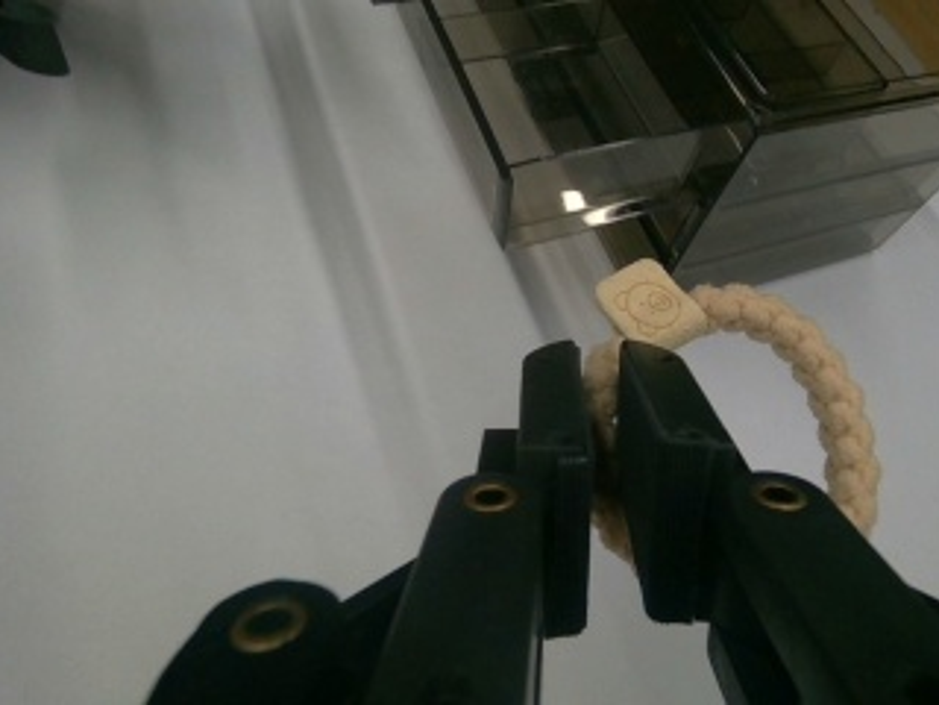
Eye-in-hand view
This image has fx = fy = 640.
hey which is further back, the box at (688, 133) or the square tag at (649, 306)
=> box
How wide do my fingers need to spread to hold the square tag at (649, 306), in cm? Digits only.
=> 1.4
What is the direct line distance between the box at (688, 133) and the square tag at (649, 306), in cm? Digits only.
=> 10.8
